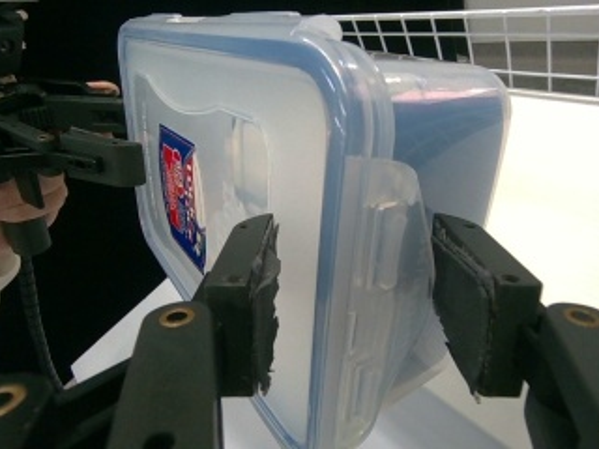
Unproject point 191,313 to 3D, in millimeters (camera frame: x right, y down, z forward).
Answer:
(-18, 15, 69)

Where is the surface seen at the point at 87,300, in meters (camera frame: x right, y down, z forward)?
(-0.562, 0.202, 1.104)

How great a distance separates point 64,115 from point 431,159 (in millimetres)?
238

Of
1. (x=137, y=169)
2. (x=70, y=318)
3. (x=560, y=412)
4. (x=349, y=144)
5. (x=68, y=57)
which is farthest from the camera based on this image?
(x=70, y=318)

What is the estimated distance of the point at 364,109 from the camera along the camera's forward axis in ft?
0.27

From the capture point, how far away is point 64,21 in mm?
877

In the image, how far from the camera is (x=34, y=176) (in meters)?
0.22

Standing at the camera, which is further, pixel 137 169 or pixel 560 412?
pixel 137 169

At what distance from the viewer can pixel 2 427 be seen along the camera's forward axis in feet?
0.17

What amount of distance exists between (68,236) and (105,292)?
0.20 meters

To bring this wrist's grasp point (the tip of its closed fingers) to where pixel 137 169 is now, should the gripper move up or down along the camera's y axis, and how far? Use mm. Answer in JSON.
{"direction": "up", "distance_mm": 34}

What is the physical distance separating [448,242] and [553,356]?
0.112 ft

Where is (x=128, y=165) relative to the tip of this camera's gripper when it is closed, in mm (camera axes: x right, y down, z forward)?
(-99, -36, 94)

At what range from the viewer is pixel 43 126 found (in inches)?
9.88

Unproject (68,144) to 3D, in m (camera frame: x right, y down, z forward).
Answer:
(-0.113, -0.039, 0.204)

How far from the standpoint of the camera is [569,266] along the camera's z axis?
35.3 centimetres

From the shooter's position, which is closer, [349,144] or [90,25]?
[349,144]

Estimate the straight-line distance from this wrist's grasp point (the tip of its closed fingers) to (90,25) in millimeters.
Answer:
1024

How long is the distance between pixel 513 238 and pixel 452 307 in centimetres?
35.5

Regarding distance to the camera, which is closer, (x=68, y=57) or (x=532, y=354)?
(x=532, y=354)

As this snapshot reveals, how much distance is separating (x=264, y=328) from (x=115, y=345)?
1.829ft

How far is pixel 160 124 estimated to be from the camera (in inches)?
8.40

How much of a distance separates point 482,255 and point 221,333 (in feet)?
0.17

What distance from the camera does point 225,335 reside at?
7.3 centimetres

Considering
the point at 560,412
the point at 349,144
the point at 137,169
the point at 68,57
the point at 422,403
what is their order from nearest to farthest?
the point at 560,412 → the point at 349,144 → the point at 137,169 → the point at 422,403 → the point at 68,57

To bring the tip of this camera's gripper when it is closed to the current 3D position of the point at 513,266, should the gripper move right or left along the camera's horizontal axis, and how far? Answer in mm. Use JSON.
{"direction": "right", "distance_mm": 26}

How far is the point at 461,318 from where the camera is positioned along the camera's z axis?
8.3 cm
